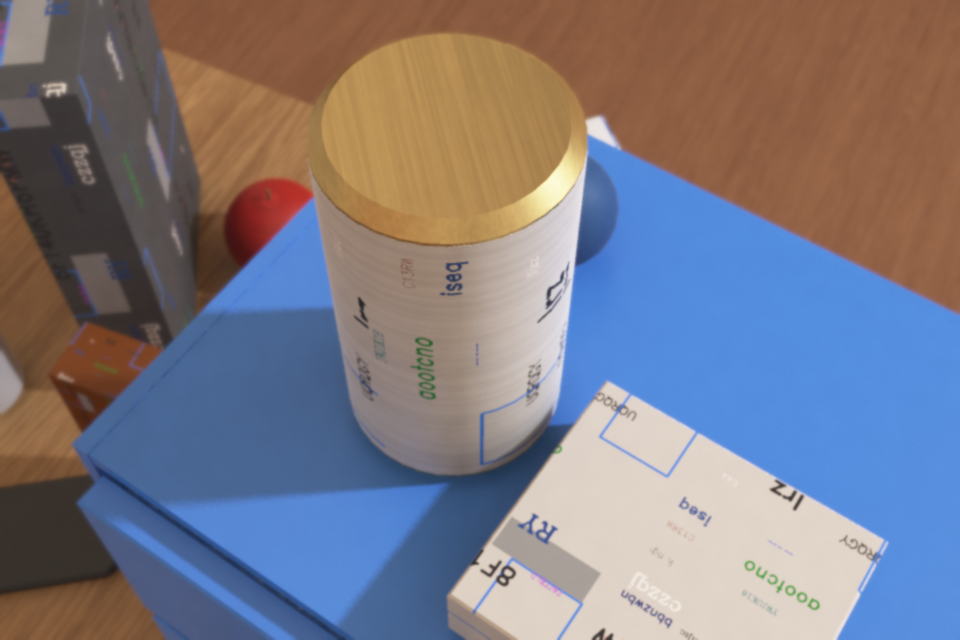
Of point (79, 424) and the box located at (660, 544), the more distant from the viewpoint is point (79, 424).
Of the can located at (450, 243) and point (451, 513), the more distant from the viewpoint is point (451, 513).
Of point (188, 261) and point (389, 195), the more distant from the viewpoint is point (188, 261).
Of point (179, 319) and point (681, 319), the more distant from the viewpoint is point (179, 319).
